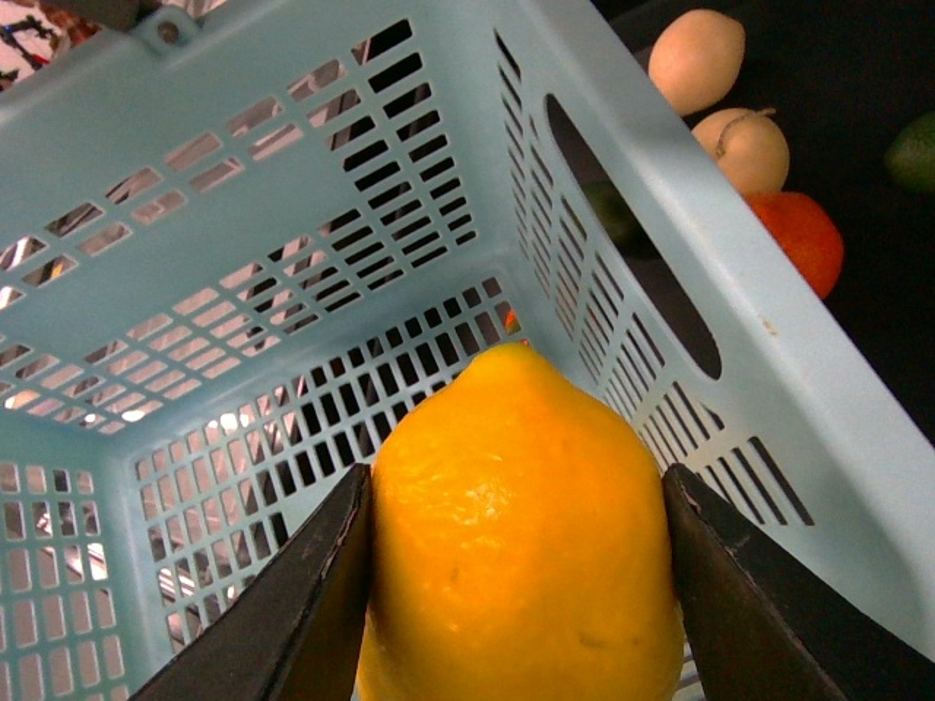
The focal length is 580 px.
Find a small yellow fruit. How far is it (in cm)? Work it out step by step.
Position in the image: (696, 57)
Edge pixels: (668, 27), (729, 89)
Apparent span = sqrt((729 - 668)^2 + (89 - 27)^2) = 87 px
Actual span ≈ 7.8 cm
Depth = focal length * actual span / apparent span = 580 * 7.8 / 87 = 52.0 cm
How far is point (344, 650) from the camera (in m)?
0.079
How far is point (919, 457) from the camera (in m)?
0.119
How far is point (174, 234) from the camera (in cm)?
27.5
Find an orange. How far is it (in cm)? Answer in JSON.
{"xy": [523, 565], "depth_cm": 7.8}
